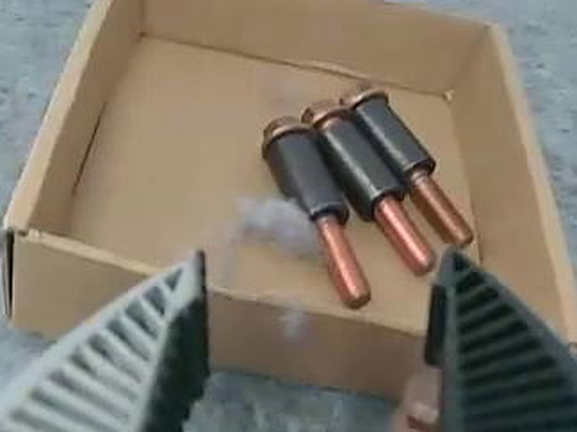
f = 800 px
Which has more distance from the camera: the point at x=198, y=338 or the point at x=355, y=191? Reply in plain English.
That's the point at x=355, y=191.
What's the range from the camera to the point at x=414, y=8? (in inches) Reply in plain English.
Roughly 11.9 inches.
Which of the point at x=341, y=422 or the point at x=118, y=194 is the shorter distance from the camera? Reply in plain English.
The closer one is the point at x=341, y=422.
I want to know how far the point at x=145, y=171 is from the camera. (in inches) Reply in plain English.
Depth: 10.2 inches.
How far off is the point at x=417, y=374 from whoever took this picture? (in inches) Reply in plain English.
8.3 inches from the camera.
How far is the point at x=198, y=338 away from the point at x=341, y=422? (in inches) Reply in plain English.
Roughly 4.3 inches in a straight line.
